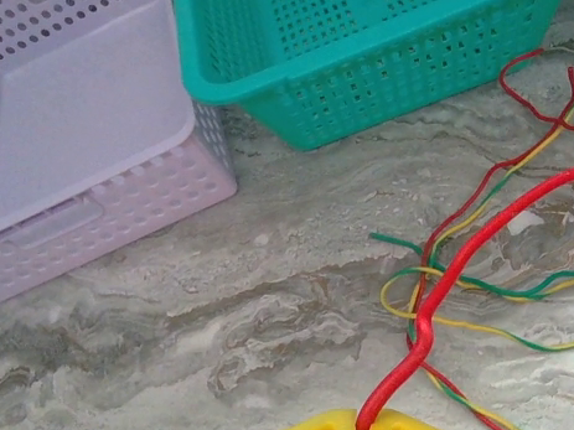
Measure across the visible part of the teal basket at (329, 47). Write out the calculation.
Actual span: about 22.5 cm
Edges: (181, 53), (520, 53)
Span in the image = 520 - 181 = 339 px
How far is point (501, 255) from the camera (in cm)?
30.0
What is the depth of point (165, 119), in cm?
43.9
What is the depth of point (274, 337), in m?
0.316
